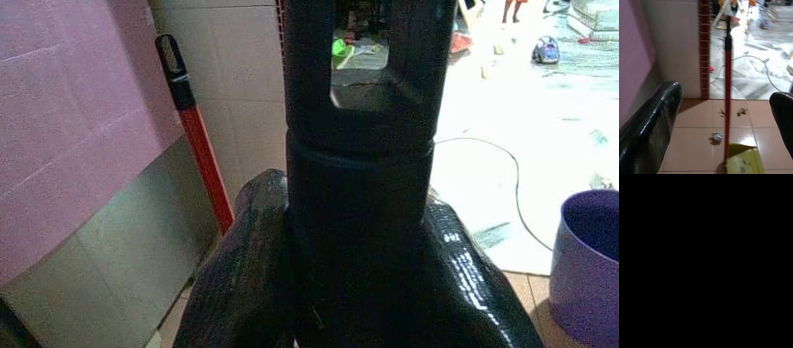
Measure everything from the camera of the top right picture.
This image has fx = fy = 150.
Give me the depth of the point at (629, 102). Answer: Roughly 23.7 inches from the viewpoint.
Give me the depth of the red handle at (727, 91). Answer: Roughly 17.5 inches from the viewpoint.
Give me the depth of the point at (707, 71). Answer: Roughly 43.8 inches from the viewpoint.
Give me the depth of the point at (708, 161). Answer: Roughly 35.5 inches from the viewpoint.
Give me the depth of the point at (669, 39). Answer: Roughly 38.3 inches from the viewpoint.
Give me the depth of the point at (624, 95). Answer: Roughly 22.5 inches from the viewpoint.
